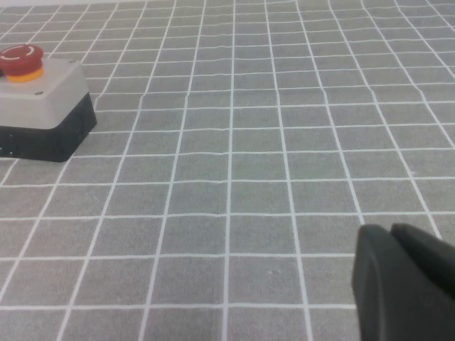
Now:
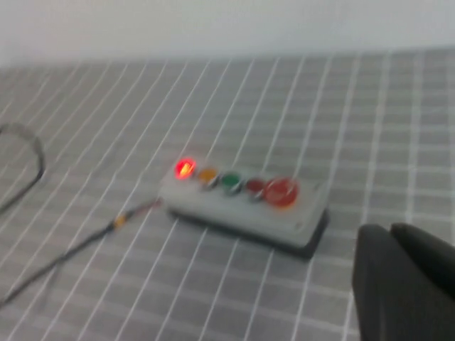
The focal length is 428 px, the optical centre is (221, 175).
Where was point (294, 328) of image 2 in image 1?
[34, 225]
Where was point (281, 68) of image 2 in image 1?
[60, 17]
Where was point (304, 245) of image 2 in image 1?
[51, 127]
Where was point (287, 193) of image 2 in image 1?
[26, 55]
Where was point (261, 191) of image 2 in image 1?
out of view
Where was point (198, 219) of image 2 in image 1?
out of view
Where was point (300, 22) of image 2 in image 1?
out of view
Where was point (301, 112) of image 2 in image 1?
[77, 46]
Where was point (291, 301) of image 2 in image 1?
[35, 200]
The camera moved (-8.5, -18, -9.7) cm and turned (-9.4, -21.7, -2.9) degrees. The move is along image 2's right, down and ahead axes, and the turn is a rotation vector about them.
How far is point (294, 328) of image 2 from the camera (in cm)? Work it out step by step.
Match in image 1: (34, 225)
Lens distortion: small
Corrected for the turn = (34, 225) rotated by (9.4, 21.7, 2.9) degrees = (207, 148)
Parallax in y = 148 − 328 = -180 px
Pixels from centre = 148 − 175 = -27 px
Depth = (focal length × move down − pixels from centre × move ahead) / parallax = (428 × (-18) − (-27) × (-9.7)) / (-180) = (-7704 − 261.9) / (-180) = -7965.9 / (-180) = 44.3 cm
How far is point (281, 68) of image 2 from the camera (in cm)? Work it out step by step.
Match in image 1: (60, 17)
Lens distortion: small
Corrected for the turn = (60, 17) rotated by (9.4, 21.7, 2.9) degrees = (234, -60)
Parallax in y = -60 − 68 = -128 px
Pixels from centre = -60 − 175 = -235 px
Depth = (focal length × move down − pixels from centre × move ahead) / parallax = (428 × (-18) − (-235) × (-9.7)) / (-128) = (-7704 − 2279.5) / (-128) = -9983.5 / (-128) = 78.0 cm
